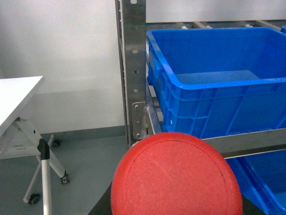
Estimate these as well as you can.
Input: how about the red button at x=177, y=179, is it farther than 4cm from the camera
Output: Yes.
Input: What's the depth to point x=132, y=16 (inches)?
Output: 14.5in.
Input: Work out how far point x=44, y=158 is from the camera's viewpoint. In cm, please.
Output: 86.7cm.
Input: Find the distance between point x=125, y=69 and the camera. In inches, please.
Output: 17.3in.
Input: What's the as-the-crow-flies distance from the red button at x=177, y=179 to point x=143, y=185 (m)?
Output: 0.012m.
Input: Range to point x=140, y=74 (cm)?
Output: 45.2cm.
